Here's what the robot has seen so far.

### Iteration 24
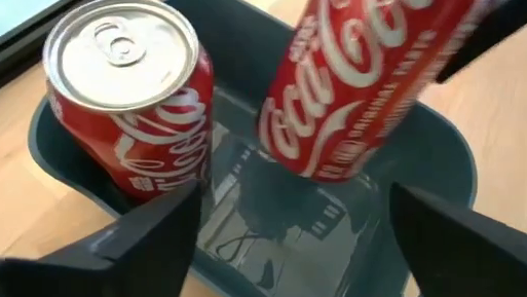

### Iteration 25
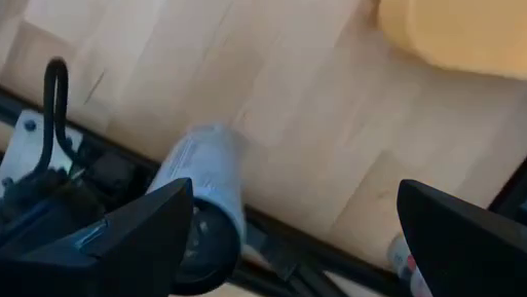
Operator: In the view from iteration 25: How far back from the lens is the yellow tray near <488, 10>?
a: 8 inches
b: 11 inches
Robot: b
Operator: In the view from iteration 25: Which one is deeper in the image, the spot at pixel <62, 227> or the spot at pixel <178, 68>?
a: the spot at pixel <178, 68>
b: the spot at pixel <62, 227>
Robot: a
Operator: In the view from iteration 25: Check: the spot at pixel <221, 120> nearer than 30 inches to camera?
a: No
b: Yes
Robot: b
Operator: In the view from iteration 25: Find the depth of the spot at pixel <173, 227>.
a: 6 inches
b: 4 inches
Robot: b
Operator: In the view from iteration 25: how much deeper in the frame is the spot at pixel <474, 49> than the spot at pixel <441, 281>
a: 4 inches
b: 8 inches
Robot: b
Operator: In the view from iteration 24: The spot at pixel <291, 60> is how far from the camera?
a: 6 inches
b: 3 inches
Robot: a
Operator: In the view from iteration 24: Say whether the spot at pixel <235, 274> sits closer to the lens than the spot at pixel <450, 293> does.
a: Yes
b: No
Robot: b
